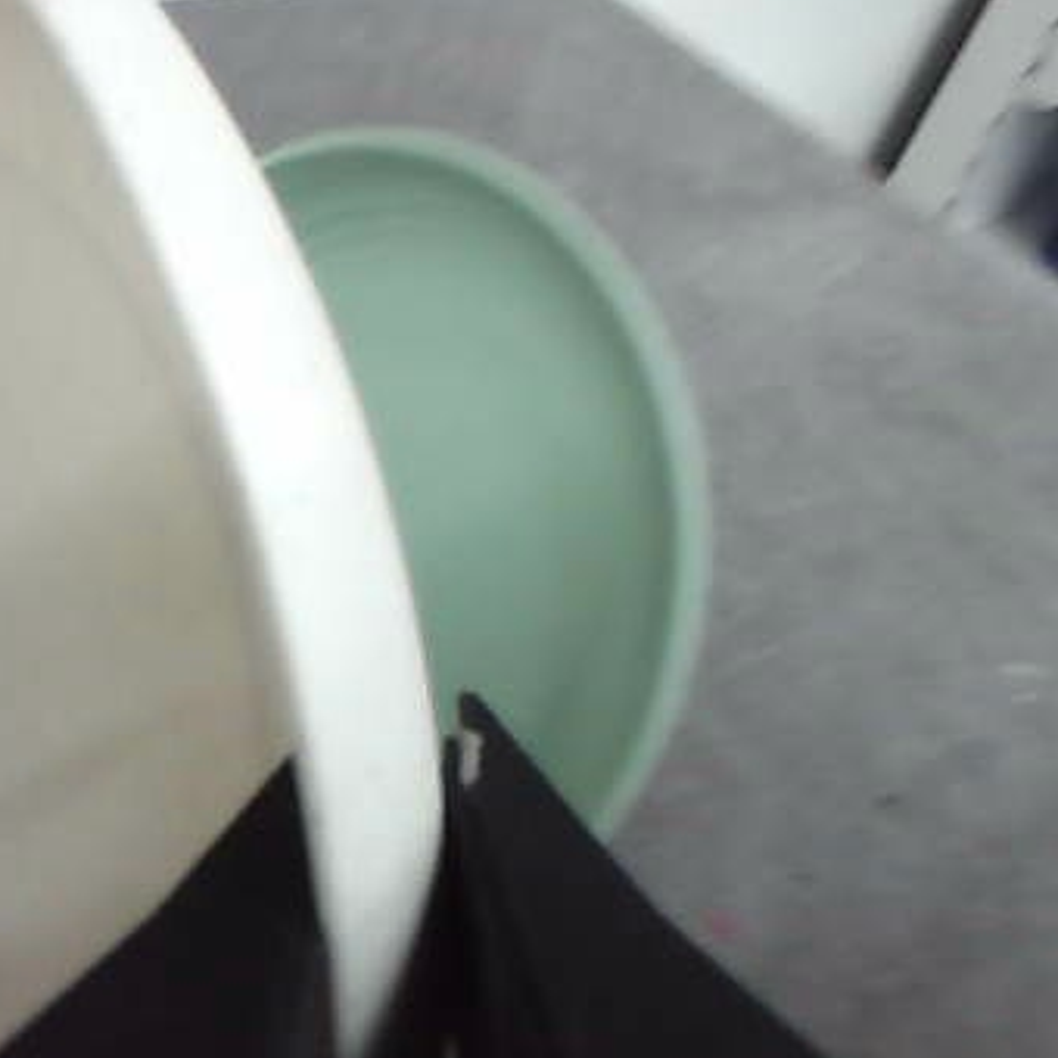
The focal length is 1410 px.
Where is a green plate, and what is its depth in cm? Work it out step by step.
Position in the image: (511, 362)
Opposite edges: (432, 135), (637, 788)
Apparent span = √((637 − 432)² + (788 − 135)²) = 684 px
Real span ≈ 16.2 cm
Distance from the camera = focal length × real span ÷ apparent span = 1410 × 16.2 ÷ 684 = 33.4 cm
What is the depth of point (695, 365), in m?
0.646
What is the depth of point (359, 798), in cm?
8.7
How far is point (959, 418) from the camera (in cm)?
67.1
